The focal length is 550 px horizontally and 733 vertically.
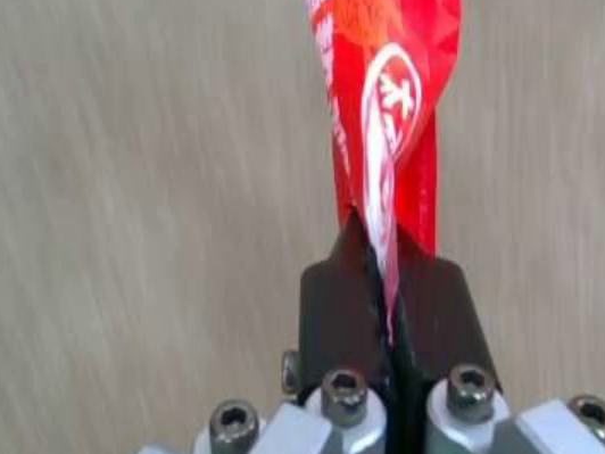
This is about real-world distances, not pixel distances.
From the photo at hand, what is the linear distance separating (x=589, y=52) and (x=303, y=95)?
223 millimetres

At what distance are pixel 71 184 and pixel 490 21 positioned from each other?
1.031 feet

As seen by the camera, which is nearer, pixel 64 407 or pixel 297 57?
pixel 64 407

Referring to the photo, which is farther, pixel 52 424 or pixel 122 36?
pixel 122 36

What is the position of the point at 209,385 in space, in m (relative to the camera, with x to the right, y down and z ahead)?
(-0.052, 0.066, 0.309)

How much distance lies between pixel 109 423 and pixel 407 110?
233 millimetres

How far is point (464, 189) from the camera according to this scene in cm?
36.5

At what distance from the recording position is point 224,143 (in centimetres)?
36.9

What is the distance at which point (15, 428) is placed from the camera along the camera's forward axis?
0.30 m

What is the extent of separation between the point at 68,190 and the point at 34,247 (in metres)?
0.03

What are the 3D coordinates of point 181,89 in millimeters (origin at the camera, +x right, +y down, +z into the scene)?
(-83, -71, 384)

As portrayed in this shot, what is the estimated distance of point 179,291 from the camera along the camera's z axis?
0.33m

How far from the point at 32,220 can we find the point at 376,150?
27.7 centimetres

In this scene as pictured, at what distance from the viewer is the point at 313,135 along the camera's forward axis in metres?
0.38

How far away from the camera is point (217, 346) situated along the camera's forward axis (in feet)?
1.04

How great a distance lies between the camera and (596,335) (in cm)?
33.0

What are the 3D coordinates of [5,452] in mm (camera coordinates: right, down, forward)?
(-156, 88, 291)

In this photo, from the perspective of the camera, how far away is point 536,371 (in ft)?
1.05

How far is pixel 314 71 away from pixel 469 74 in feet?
0.37

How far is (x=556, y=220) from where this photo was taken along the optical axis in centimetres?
36.0
